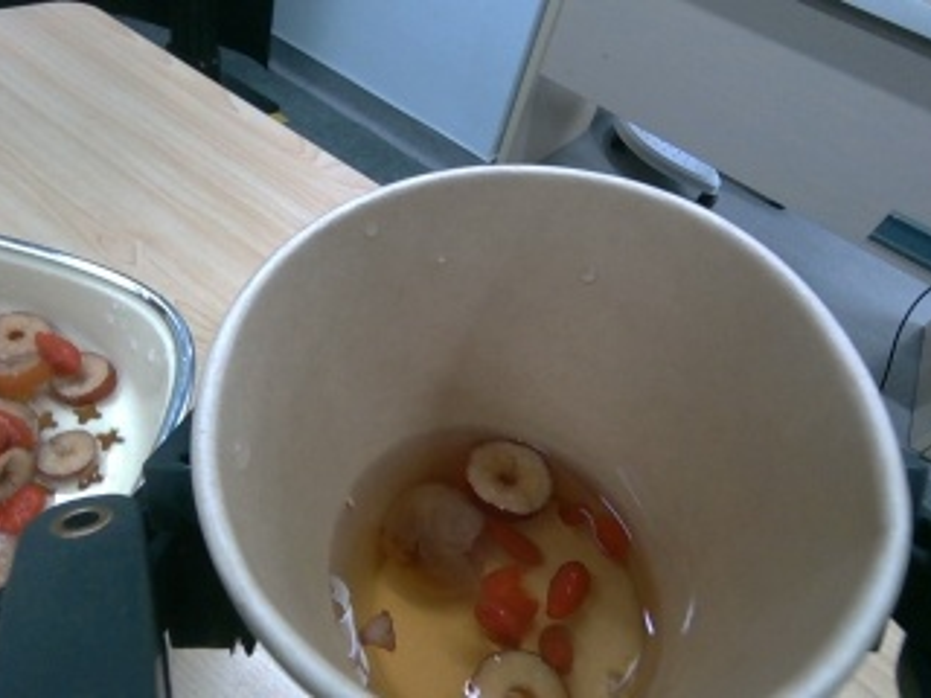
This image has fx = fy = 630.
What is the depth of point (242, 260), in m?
0.385
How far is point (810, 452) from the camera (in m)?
0.079
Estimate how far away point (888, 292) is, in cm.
181.1
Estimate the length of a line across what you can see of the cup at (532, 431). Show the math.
Physical span: about 7.6 cm
Opposite edges: (193, 431), (891, 431)
Span in the image = 891 - 193 = 698 px
